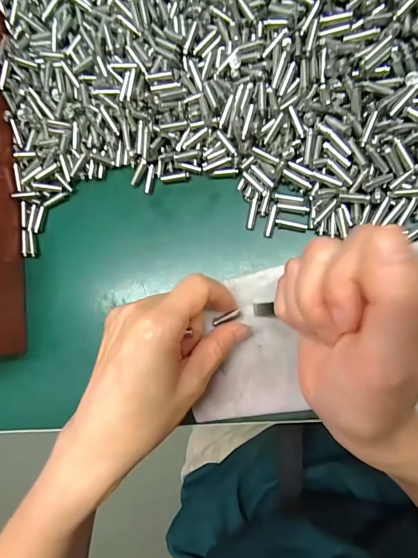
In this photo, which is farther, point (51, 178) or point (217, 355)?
point (51, 178)

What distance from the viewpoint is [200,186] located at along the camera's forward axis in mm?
248

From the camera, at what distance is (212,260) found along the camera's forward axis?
243mm

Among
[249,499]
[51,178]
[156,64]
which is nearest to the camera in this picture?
[156,64]

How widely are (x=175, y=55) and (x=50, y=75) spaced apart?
9.9 centimetres

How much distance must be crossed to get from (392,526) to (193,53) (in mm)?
355

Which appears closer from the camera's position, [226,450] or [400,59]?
[400,59]

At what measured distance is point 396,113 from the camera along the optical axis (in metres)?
0.201

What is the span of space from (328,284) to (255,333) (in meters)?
0.100

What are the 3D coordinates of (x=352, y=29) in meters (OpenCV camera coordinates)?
(0.088, -0.153, 0.208)

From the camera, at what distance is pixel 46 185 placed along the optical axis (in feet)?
0.877

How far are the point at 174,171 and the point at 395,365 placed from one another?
0.194 metres

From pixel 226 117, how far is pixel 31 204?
167 mm

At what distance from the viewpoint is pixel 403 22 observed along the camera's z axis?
0.645 feet

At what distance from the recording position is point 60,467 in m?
0.180

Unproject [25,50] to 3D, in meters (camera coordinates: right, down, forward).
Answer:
(-0.145, -0.181, 0.268)

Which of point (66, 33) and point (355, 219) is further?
point (66, 33)

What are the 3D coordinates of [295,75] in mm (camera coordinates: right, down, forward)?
(56, -131, 219)

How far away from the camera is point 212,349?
7.94 inches

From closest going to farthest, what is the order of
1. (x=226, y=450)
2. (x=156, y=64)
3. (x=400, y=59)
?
(x=400, y=59) < (x=156, y=64) < (x=226, y=450)

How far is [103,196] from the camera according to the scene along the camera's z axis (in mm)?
266

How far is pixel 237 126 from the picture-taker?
0.224m

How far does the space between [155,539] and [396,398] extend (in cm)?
43.6
